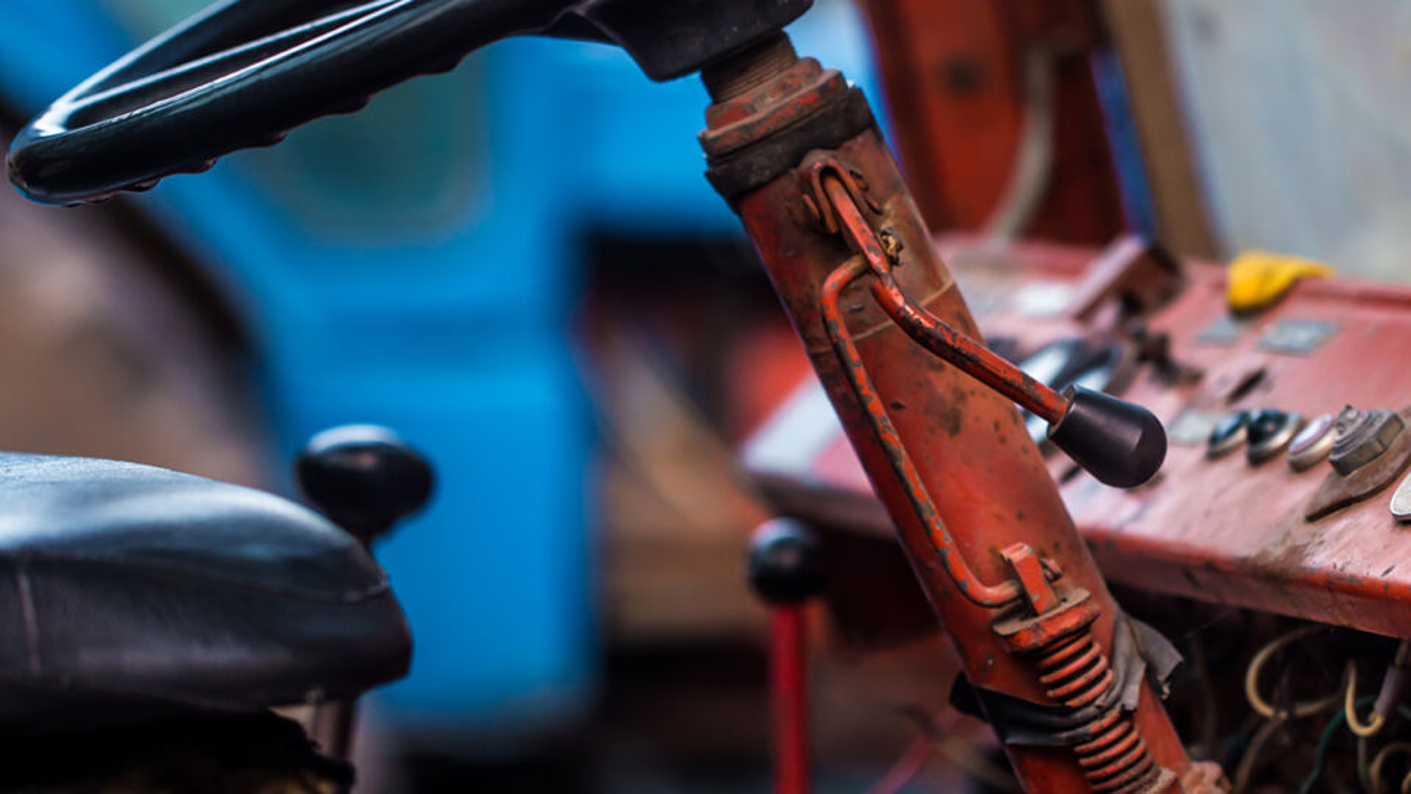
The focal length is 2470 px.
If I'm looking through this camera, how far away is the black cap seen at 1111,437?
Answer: I'd estimate 92.7 cm.
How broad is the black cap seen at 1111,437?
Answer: About 3.0 cm, judging by the image.
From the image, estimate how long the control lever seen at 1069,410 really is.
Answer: 17.2 cm.
